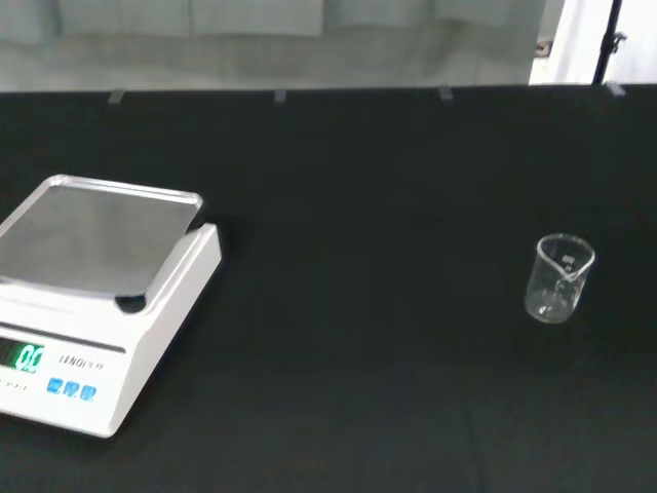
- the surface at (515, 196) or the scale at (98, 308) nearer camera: The scale at (98, 308).
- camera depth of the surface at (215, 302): 67 cm.
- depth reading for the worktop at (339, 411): 56 cm.
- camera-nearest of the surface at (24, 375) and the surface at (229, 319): The surface at (24, 375).
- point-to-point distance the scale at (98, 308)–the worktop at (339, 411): 24 cm.
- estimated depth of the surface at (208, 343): 62 cm.
